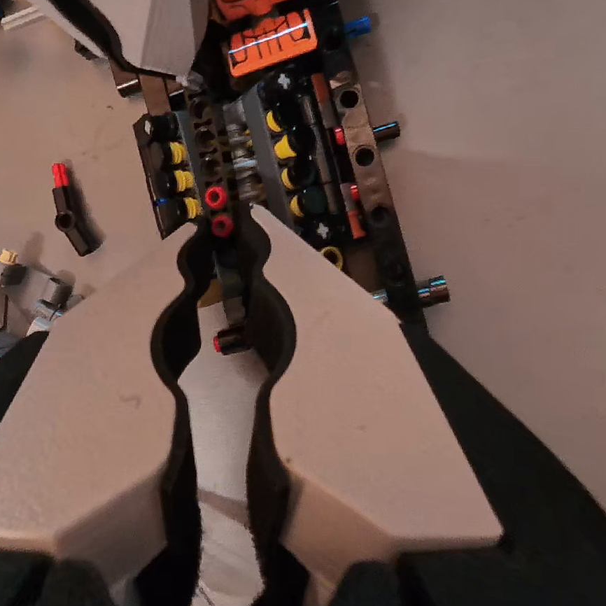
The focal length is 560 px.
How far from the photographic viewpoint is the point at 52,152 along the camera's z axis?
18.3cm

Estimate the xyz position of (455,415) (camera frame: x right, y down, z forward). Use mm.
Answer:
(20, 15, 82)

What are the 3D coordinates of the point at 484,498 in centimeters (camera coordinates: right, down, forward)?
(2.1, 2.3, 7.3)

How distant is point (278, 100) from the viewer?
0.487 feet

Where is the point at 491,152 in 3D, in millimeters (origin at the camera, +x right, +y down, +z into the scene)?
(54, -46, 176)

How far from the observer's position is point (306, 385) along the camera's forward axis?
0.084 meters

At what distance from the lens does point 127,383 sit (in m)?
0.081

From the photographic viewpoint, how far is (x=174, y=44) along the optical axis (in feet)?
0.363

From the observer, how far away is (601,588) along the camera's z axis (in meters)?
0.065

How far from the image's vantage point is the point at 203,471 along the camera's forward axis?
0.189 meters

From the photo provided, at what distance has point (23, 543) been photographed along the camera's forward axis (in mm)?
61

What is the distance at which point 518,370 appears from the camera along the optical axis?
0.594 feet
